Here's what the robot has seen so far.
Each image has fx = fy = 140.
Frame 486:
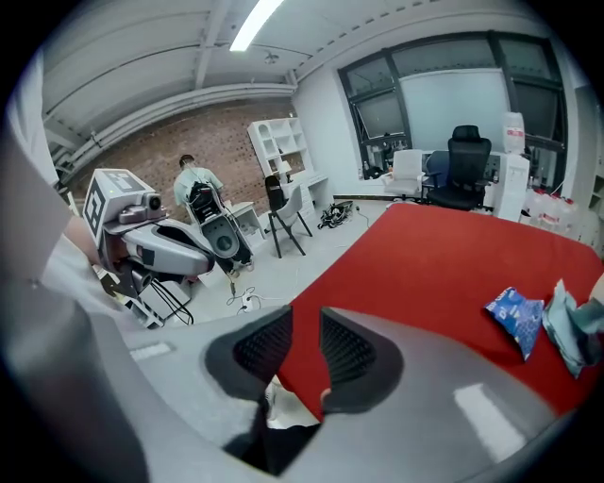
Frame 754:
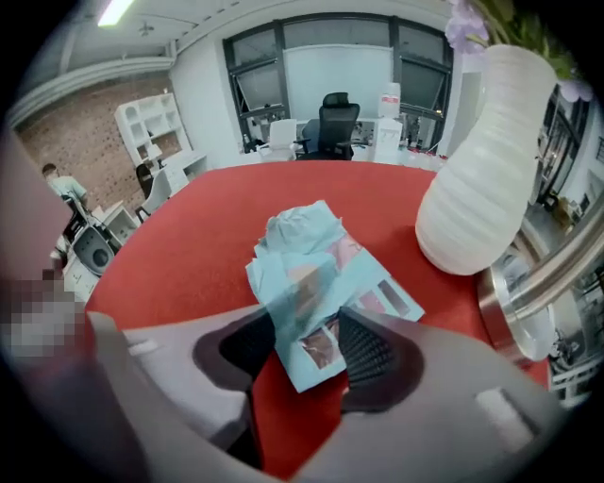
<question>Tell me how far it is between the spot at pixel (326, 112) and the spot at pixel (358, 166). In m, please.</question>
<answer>approx. 1.66 m</answer>
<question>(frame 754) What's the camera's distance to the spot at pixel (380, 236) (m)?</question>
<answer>approx. 0.16 m</answer>
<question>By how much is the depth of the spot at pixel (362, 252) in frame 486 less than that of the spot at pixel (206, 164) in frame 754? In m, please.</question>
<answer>1.83 m</answer>
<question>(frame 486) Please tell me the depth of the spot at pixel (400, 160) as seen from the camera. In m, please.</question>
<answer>approx. 1.78 m</answer>
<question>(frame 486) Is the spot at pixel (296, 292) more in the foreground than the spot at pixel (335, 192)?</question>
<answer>yes</answer>
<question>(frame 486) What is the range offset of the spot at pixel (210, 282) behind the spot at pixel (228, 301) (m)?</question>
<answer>approx. 0.33 m</answer>
